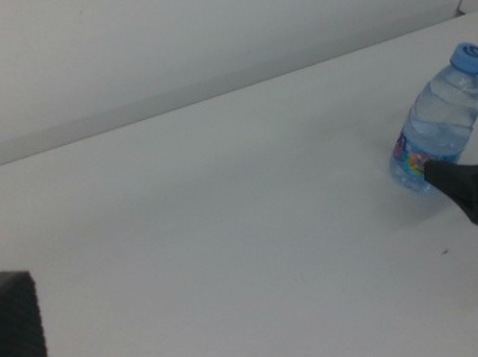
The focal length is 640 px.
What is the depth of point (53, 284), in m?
0.548
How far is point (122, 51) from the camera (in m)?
0.703
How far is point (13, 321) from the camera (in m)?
0.110
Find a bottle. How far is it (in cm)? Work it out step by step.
Pixel: (437, 123)
Edges: (413, 103), (473, 130)
Size in pixels = √((473 - 413)² + (130 - 103)²) = 66 px
Physical size ≈ 6.3 cm
Distance = focal length · physical size / size in pixels = 640 · 6.3 / 66 = 61.1 cm
